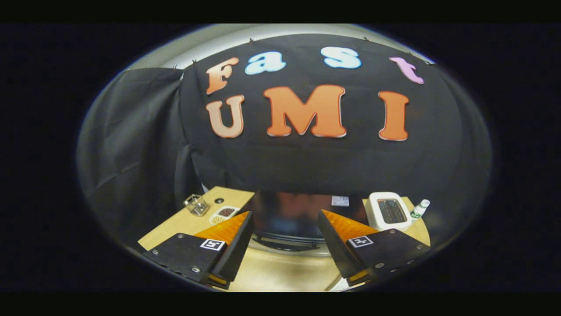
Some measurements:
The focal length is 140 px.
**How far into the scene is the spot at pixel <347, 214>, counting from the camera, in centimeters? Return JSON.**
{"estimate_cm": 42.3}

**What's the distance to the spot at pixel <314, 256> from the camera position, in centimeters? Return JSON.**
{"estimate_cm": 38.1}

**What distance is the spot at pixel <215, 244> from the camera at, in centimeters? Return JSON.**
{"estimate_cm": 7.4}

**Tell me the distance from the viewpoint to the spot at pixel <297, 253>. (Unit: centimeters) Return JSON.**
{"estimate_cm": 39.9}

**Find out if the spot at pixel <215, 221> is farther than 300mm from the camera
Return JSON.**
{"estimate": true}

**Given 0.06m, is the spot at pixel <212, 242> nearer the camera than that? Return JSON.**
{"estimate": false}

